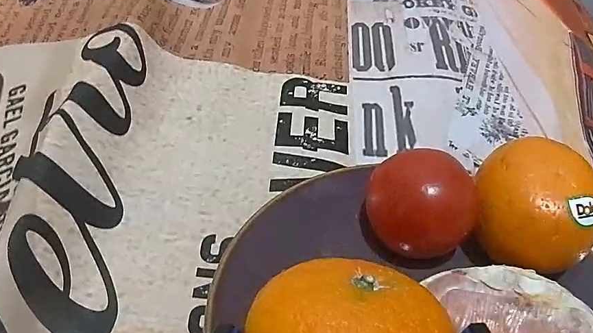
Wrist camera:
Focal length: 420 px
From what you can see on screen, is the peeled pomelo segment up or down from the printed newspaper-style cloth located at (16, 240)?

Down.

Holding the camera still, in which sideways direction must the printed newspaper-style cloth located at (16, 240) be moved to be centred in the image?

Right.

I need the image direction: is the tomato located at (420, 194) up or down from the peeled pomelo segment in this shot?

Up.

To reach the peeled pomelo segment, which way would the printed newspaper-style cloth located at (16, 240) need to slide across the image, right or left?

Right.

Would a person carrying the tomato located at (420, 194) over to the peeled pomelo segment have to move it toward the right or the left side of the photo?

Right.

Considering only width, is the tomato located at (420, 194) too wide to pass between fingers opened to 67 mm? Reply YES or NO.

NO.

